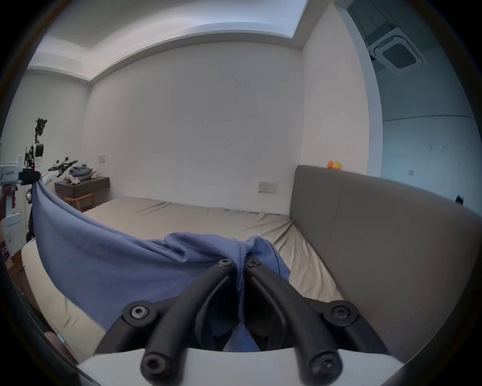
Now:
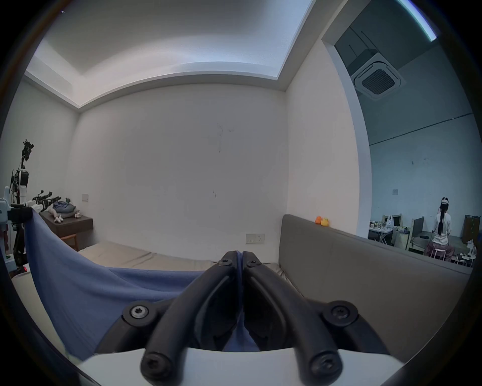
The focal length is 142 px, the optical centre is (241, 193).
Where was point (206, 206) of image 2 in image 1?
[221, 154]
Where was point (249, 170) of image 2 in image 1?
[264, 120]
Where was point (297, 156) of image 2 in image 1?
[312, 109]
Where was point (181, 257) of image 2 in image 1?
[195, 205]
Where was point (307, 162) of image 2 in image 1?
[321, 113]
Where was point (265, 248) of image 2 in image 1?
[277, 198]
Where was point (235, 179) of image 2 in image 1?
[250, 128]
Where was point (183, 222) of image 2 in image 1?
[198, 170]
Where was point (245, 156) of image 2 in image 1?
[261, 107]
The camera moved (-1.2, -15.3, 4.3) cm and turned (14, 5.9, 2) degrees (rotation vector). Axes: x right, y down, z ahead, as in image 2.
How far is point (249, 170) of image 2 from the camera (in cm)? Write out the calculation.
Same point in image 1: (264, 120)
Lens distortion: too large to triangulate
Estimated depth ~ 128.6 cm
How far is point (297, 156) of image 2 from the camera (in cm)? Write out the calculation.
Same point in image 1: (312, 109)
Lens distortion: too large to triangulate
Estimated depth ~ 112.2 cm
